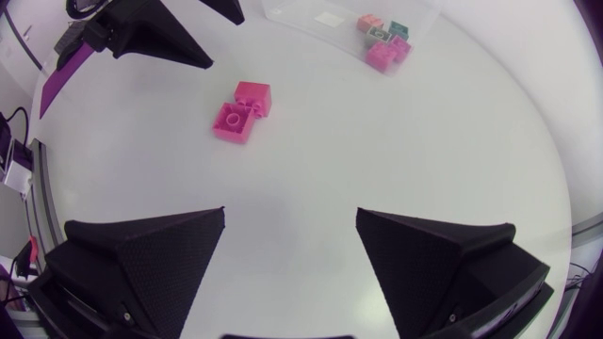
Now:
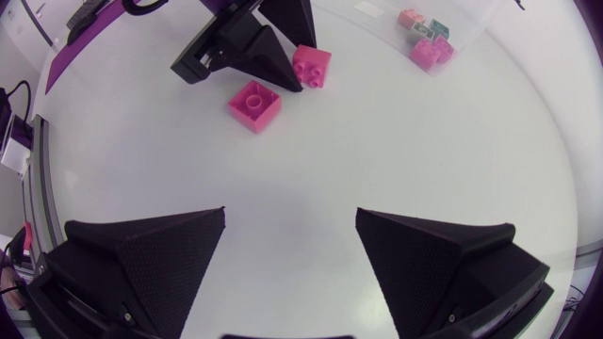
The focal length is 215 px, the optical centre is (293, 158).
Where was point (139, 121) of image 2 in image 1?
[137, 144]
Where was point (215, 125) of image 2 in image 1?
[200, 142]
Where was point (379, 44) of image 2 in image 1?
[338, 54]
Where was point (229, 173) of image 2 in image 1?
[214, 180]
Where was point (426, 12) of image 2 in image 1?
[387, 14]
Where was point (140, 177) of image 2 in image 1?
[143, 191]
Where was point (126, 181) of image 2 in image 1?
[131, 195]
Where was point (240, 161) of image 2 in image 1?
[222, 169]
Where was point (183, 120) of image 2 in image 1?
[174, 140]
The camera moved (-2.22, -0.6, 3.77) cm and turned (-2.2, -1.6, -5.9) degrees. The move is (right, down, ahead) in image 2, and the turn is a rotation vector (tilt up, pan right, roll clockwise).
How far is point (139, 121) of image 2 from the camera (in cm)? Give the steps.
Same point in image 1: (137, 144)
Lens distortion: too large to triangulate
Estimated depth ≈ 18.6 cm
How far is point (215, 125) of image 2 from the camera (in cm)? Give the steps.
Same point in image 1: (200, 142)
Lens distortion: too large to triangulate
Estimated depth ≈ 18.4 cm
